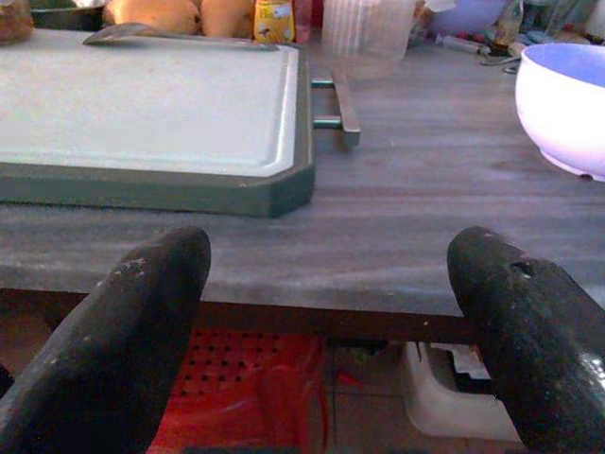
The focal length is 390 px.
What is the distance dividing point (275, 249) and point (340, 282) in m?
0.034

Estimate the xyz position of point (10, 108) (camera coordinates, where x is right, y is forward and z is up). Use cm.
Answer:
(-18.2, 23.2, 7.1)

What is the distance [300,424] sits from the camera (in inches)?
17.01

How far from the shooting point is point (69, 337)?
0.193 feet

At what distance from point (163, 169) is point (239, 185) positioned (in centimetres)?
4.0

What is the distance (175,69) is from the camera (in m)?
0.314

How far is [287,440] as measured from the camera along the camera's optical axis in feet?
1.394

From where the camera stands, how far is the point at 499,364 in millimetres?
75

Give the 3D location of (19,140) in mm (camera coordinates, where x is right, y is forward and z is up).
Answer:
(-153, 200, 45)

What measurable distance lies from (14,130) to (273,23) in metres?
0.296

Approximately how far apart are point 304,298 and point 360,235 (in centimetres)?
4.5

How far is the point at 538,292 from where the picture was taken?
6.9 centimetres

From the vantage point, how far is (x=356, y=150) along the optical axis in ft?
0.847

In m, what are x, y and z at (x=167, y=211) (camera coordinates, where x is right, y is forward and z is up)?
(-0.070, 0.189, 0.007)

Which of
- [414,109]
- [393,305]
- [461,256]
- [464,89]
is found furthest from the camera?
[464,89]

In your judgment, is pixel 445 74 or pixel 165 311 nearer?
pixel 165 311

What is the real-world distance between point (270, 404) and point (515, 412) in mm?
362

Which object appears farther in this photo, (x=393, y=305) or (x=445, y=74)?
(x=445, y=74)

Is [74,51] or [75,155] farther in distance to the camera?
[74,51]

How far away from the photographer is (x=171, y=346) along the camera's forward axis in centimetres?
7.6

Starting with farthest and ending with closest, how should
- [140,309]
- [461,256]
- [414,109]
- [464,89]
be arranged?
[464,89] → [414,109] → [461,256] → [140,309]

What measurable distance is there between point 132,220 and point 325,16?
309 mm

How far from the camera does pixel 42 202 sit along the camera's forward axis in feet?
0.604
